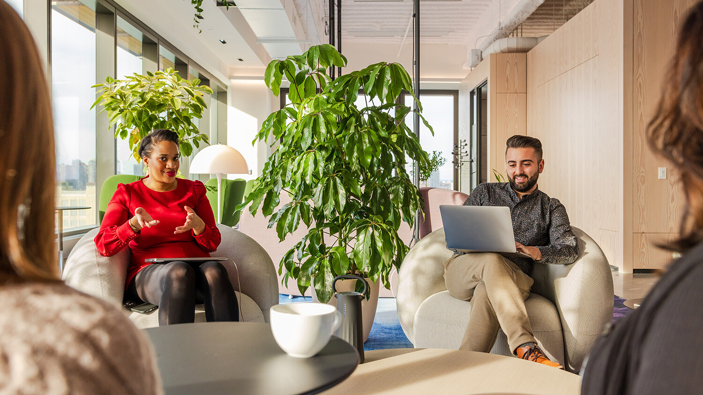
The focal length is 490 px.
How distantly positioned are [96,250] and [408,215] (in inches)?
53.1

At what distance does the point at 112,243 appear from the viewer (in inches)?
75.3

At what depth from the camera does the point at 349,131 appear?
2.19 meters

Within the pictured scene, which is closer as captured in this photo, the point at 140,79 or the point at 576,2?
the point at 140,79

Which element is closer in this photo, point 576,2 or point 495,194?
point 495,194

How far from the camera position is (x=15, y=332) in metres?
0.33

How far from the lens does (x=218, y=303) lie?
1843mm

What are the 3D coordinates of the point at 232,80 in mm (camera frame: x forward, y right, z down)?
(8625, -2086, -2053)

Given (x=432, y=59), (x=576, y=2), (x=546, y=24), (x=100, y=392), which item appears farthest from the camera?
(x=432, y=59)

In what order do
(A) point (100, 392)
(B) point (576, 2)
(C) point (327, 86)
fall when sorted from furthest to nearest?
(B) point (576, 2)
(C) point (327, 86)
(A) point (100, 392)

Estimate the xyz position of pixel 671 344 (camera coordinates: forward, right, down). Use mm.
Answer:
(422, 273, 126)

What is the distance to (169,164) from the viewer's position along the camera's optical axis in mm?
2201

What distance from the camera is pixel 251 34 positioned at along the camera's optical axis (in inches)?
278

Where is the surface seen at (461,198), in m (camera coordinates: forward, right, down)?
(3.54, 0.79, 0.01)

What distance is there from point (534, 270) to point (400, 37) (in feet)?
23.8

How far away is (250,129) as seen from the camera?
8727 mm

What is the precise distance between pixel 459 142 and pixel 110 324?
360 inches

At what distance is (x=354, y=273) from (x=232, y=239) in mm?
623

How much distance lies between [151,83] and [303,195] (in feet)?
5.48

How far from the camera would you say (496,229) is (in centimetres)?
197

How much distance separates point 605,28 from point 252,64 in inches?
217

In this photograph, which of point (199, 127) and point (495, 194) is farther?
point (199, 127)

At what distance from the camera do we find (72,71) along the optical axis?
432cm
